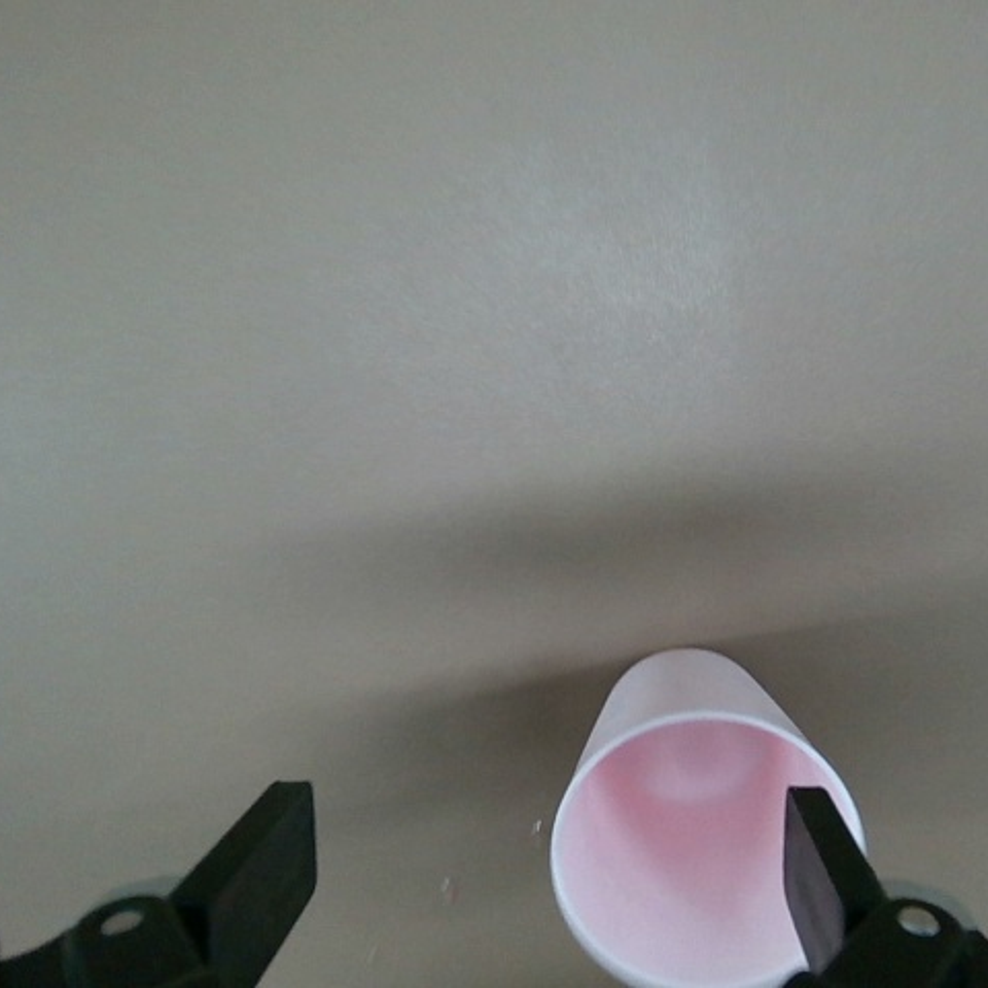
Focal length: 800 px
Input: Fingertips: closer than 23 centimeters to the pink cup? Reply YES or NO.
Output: YES
